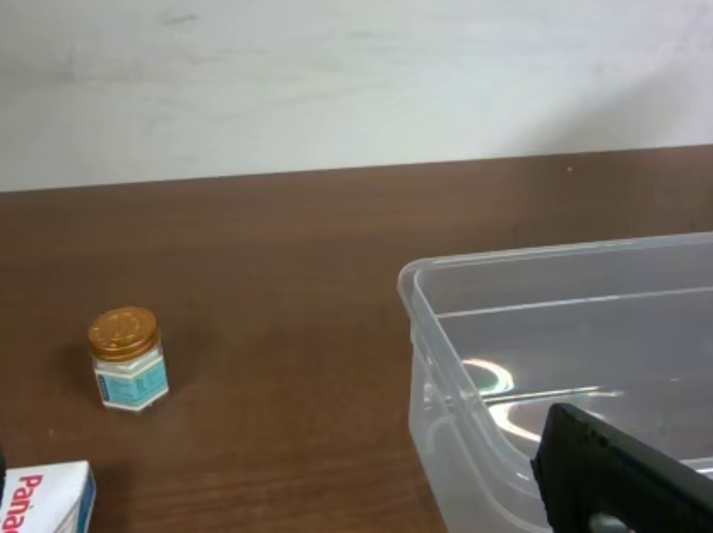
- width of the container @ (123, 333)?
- about 1.4 in
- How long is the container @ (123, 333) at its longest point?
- about 2.4 in
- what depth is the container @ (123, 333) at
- about 12.1 in
